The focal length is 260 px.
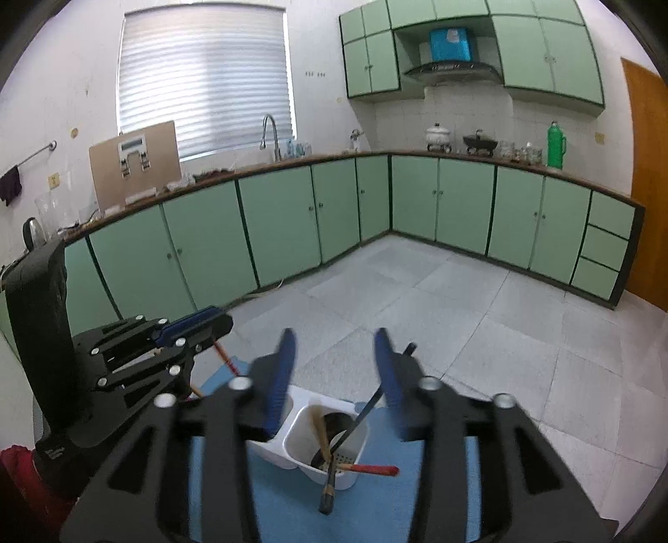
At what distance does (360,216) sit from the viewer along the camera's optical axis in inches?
79.31

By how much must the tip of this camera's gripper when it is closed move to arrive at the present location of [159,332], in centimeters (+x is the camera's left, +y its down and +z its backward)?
(12.7, 0.6, -1.9)

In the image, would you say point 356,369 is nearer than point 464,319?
Yes

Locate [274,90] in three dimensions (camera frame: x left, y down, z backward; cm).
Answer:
(51.1, -151.4, -169.7)

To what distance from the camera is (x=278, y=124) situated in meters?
1.848

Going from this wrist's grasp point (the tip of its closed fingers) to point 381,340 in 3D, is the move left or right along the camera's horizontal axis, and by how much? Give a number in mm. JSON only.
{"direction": "right", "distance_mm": 21}

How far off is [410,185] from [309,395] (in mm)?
2084

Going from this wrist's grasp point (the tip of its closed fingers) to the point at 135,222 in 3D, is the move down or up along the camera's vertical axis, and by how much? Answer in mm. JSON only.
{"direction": "up", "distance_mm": 285}

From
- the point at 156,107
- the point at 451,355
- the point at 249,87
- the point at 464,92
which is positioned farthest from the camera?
the point at 464,92

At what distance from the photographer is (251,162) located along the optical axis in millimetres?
1790

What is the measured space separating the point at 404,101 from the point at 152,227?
254.1cm

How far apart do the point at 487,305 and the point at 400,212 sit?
121.7cm

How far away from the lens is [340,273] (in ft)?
5.929

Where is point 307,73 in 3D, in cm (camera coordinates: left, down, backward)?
(25.2, -181.8, -180.7)

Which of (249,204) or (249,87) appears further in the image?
(249,87)

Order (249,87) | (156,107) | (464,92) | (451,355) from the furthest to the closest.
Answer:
(464,92), (249,87), (156,107), (451,355)

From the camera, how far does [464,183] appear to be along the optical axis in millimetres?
1663

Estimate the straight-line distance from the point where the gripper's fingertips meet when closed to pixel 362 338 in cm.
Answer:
112.4

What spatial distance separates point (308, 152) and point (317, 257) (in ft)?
3.174

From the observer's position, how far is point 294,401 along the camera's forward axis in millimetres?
245

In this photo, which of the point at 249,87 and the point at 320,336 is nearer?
the point at 320,336

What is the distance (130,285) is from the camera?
101.3 centimetres

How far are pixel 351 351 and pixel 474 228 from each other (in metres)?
1.363

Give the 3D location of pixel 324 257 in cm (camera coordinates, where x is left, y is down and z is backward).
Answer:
(8.2, -11.0, -185.9)

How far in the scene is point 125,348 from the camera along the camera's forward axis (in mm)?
132

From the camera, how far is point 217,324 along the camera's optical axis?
6.47 inches

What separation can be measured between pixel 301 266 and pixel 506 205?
152.4 centimetres
